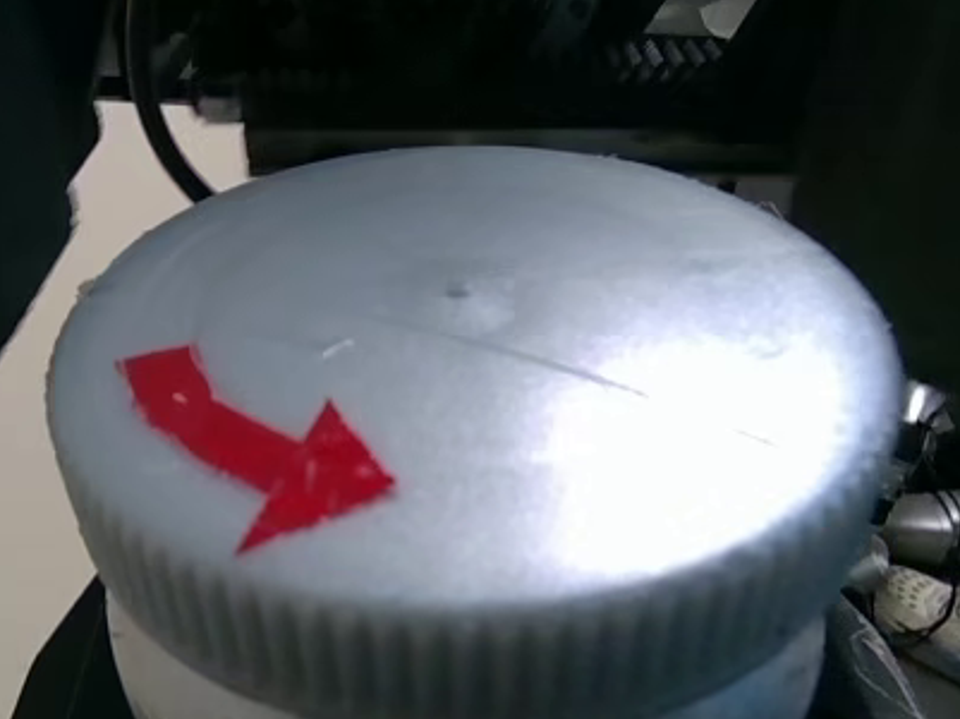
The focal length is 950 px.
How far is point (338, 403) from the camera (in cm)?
6.4
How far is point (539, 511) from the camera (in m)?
0.056
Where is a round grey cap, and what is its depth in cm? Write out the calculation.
Position in the image: (460, 444)
Edge pixels: (56, 444), (889, 444)
Apparent size = 889 - 56 = 833 px
True size ≈ 5.7 cm
Depth = focal length · true size / apparent size = 950 · 5.7 / 833 = 6.5 cm
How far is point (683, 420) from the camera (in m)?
0.062
